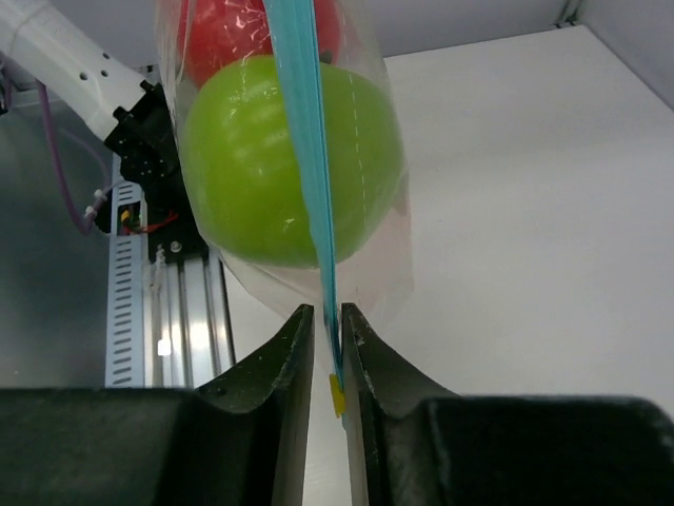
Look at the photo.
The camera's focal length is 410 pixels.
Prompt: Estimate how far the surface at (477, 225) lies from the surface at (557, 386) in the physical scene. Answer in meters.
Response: It's about 0.206m.

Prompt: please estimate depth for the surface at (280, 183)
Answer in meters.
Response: Somewhere near 0.128m.

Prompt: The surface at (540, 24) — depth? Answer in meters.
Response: 0.814m, roughly.

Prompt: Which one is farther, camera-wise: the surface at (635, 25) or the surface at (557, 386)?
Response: The surface at (635, 25) is more distant.

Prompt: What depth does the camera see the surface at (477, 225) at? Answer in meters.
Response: I'd say 0.519m.

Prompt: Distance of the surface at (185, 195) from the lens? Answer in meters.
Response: Its depth is about 0.510m.

